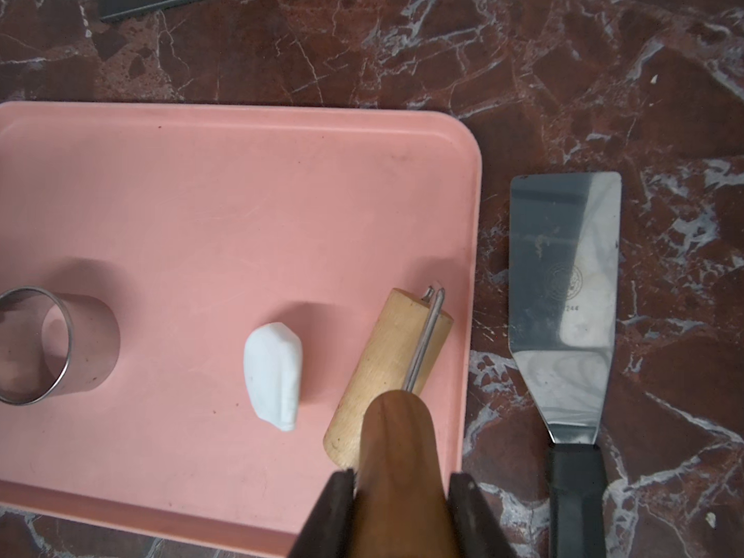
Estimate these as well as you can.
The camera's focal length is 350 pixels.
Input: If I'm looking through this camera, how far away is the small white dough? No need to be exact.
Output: ~215 mm
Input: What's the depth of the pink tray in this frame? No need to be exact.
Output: ~247 mm
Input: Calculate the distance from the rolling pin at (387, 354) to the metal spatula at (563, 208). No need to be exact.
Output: ~133 mm
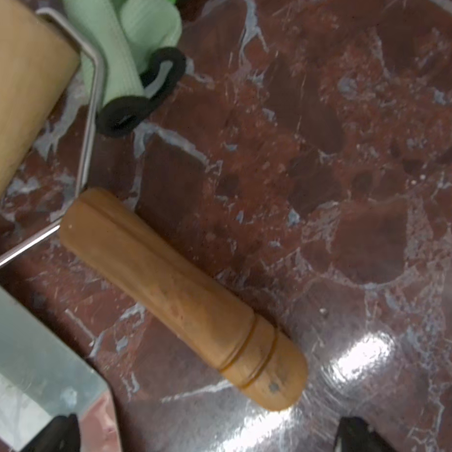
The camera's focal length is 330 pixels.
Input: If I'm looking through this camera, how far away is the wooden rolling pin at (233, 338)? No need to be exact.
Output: ~131 mm
